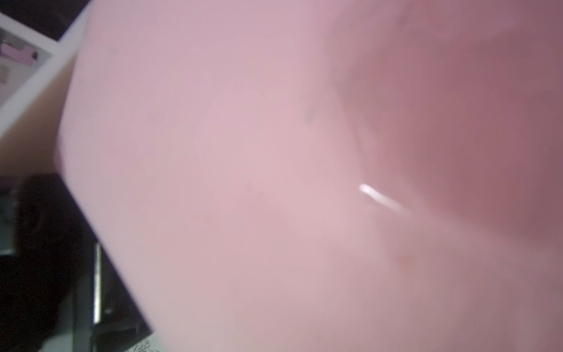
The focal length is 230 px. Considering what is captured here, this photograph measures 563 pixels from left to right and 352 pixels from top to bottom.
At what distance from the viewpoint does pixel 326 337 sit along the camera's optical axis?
39mm

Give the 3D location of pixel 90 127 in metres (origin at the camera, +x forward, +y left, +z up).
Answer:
(0.065, 0.051, 0.012)

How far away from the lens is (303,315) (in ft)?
0.13

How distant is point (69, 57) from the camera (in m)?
0.08

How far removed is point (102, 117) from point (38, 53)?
53mm

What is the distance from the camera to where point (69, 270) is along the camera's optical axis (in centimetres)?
8.5

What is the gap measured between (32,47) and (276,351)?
0.390ft

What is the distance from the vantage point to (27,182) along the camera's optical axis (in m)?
0.07

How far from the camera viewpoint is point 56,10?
8.6cm

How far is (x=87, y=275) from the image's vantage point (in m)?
0.09

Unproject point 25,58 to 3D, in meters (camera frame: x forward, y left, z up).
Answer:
(0.084, 0.088, 0.038)

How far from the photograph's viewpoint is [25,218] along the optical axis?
0.07 m

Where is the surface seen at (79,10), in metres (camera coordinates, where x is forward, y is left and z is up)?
(0.087, 0.073, 0.056)

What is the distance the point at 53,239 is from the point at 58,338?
3.3 centimetres

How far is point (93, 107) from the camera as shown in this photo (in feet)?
0.21
